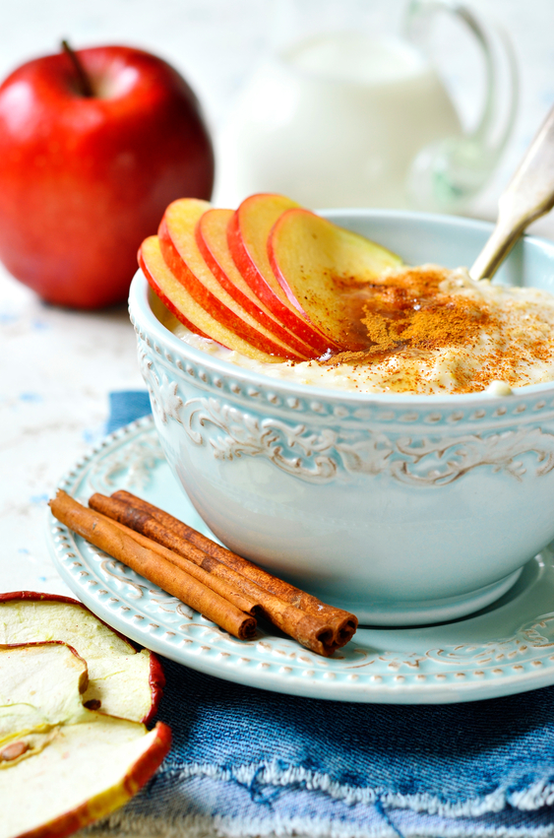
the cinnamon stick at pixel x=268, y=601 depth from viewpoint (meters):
0.315
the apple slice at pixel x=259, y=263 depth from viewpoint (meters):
0.353
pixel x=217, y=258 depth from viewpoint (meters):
0.351
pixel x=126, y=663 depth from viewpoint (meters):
0.313
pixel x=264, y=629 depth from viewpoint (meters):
0.318
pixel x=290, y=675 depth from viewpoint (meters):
0.294
